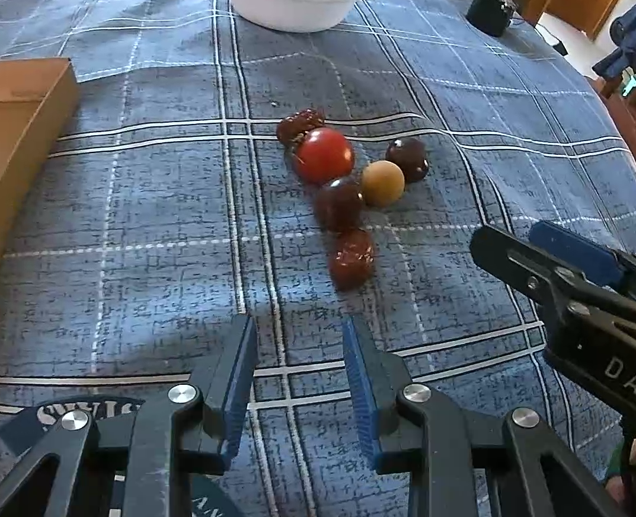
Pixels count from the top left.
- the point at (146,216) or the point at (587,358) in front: The point at (587,358)
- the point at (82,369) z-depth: 0.134 m
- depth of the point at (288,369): 0.158 m
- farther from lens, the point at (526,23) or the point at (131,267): The point at (526,23)
